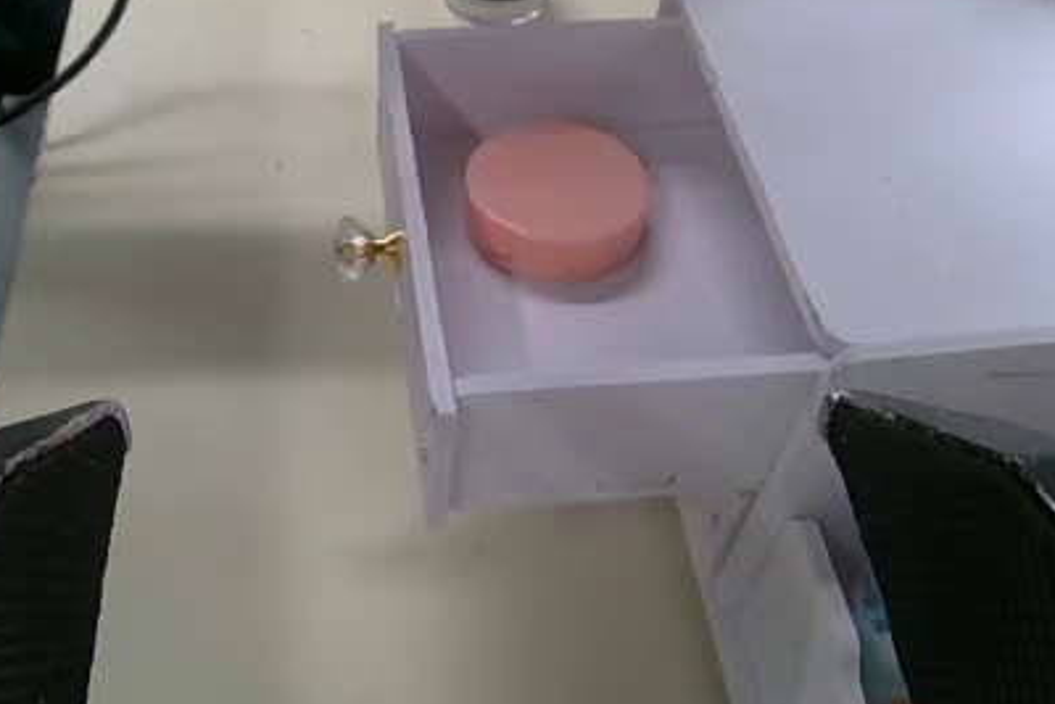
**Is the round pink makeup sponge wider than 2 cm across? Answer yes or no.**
Yes

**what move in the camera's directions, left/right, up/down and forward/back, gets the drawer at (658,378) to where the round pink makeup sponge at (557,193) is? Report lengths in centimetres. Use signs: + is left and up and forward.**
[+0.9, +5.0, +7.7]

